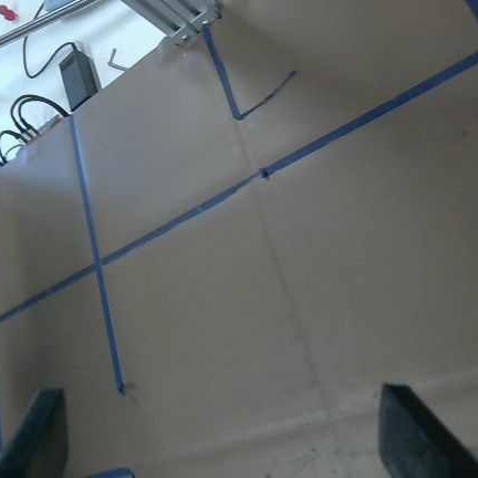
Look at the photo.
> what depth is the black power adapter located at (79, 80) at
83.5 centimetres
